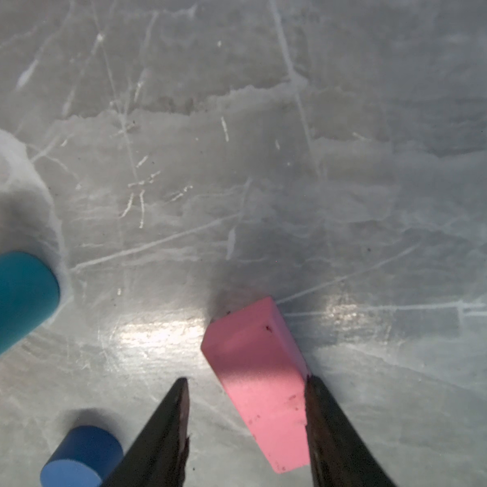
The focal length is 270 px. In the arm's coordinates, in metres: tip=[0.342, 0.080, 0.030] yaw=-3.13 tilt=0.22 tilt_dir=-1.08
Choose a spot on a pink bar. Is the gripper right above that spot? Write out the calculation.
Pink bar: pixel (249, 347)
Where the gripper would land: (245, 384)
Gap right in the image ≈ 0.001 m
Gap up in the image ≈ 0.015 m
Image right, in the arm's axes = (cos(yaw), sin(yaw)) = (cos(-3.13), sin(-3.13)) = (-1.000, -0.012)
Image up, in the arm's axes = (-sin(yaw), cos(yaw)) = (0.012, -1.000)
Move = gap right × image right + gap up × image up = 0.001 × (-1.000, -0.012) + 0.015 × (0.012, -1.000) = (-0.001, -0.015) m
Goal = tip + move = (0.342, 0.080) + (-0.001, -0.015) = (0.341, 0.065) m
Length of the move = √((-0.001)² + (-0.015)²) = 0.015 m
Lined up (within 0.02 m)? 0.015 < 0.02, so yes
